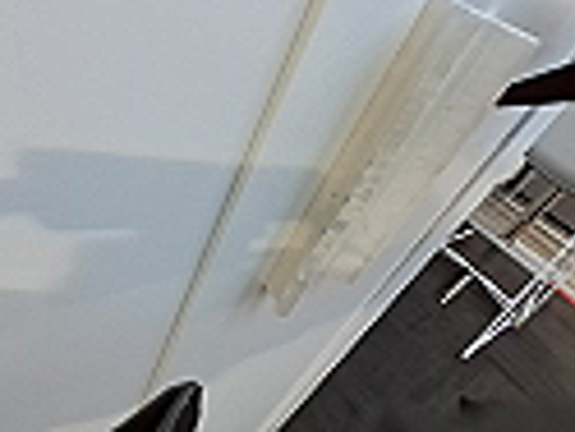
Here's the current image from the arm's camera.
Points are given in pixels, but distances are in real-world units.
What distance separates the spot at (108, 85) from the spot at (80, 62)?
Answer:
A string stretched from the spot at (108, 85) to the spot at (80, 62) would measure 1.2cm.
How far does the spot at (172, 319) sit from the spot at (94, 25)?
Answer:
The Euclidean distance from the spot at (94, 25) to the spot at (172, 319) measures 19.6cm.
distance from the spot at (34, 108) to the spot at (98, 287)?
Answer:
Measured in 3D, the distance from the spot at (34, 108) to the spot at (98, 287) is 10.3cm.
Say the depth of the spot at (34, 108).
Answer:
Relative to the camera, the spot at (34, 108) sits at a depth of 11.6cm.
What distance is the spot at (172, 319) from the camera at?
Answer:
The spot at (172, 319) sits 26.4cm from the camera.
